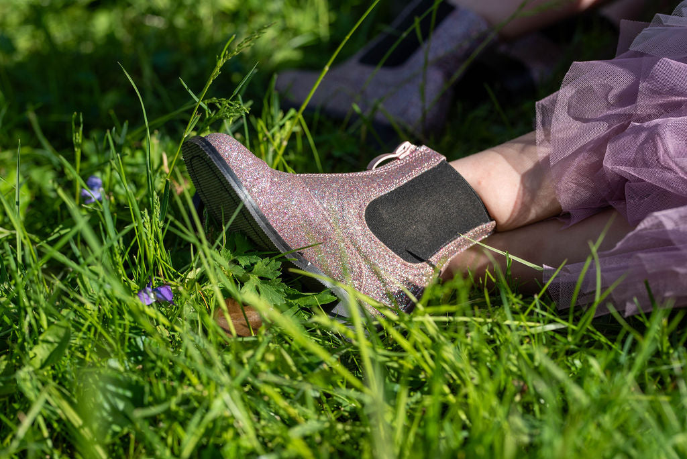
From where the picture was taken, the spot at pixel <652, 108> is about fifty-four centimetres away.
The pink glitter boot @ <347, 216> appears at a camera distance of fifty-six centimetres.
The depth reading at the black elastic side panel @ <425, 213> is fifty-eight centimetres.
